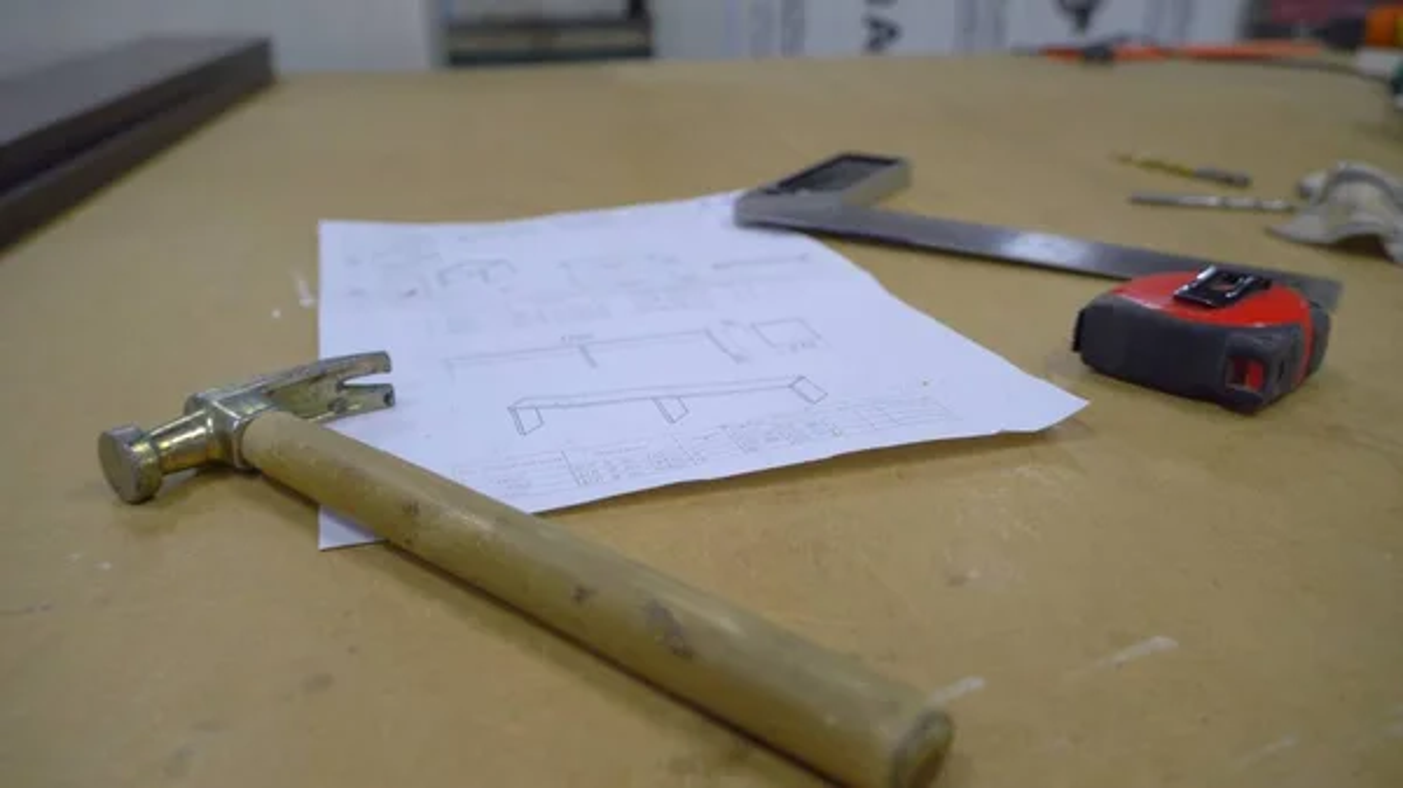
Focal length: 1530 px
The estimate for the length of the tape measure is 77 mm.
